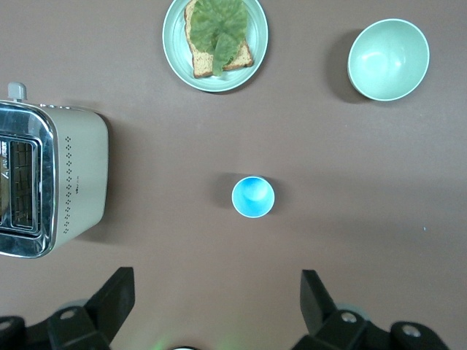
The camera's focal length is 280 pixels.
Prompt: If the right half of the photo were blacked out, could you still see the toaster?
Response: Yes

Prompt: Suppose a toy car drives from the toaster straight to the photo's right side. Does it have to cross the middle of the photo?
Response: Yes

